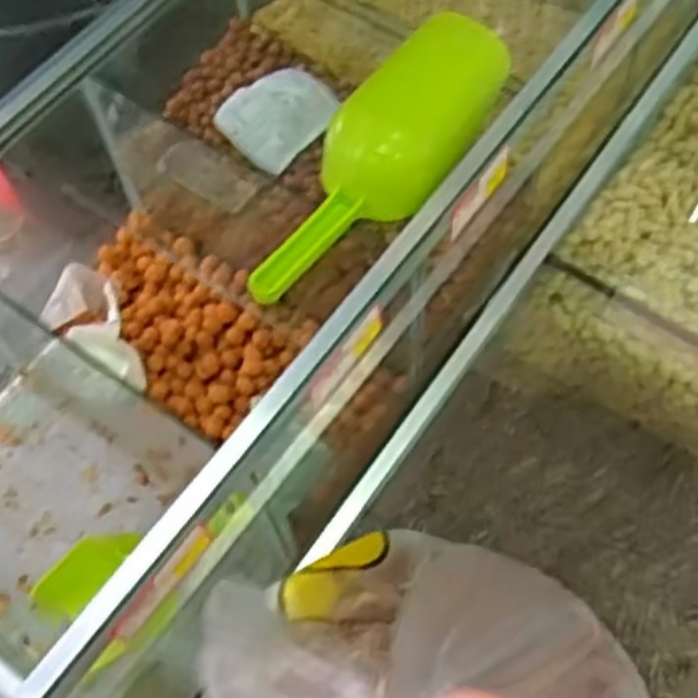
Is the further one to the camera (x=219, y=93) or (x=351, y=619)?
(x=219, y=93)

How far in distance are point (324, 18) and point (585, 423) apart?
1.440 ft

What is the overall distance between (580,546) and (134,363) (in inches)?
15.93

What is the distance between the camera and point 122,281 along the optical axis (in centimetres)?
78.2

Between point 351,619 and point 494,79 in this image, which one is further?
point 494,79

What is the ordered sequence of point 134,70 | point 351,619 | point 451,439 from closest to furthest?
point 351,619 → point 451,439 → point 134,70

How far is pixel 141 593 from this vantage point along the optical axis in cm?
47.8

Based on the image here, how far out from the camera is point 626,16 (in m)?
0.655

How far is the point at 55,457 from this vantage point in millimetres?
764

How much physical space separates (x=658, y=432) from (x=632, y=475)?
2.33 inches

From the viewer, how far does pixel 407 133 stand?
0.570 metres

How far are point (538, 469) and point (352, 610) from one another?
0.364 meters

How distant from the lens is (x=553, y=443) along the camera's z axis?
0.841 metres

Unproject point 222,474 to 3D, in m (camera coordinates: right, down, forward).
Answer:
(-0.067, 0.066, 0.490)

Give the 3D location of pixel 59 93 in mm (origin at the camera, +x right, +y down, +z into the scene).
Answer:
(-198, -175, 634)

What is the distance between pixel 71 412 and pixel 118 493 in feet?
0.278

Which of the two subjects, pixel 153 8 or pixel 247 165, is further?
pixel 247 165

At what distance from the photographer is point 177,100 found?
2.444ft

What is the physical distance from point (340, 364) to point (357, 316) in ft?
0.098

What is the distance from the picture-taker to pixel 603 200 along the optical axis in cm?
85.5

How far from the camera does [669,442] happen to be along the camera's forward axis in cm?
83.7

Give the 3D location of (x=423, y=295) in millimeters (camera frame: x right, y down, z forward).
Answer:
(58, -41, 706)

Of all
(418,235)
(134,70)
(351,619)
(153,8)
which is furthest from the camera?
(134,70)
